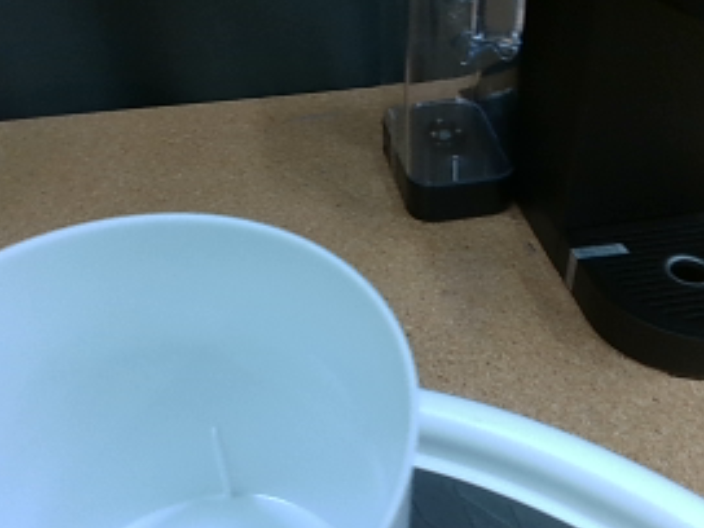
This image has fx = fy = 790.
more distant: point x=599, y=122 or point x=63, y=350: point x=599, y=122
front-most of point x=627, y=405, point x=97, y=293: point x=97, y=293
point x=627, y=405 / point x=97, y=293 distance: 352 mm
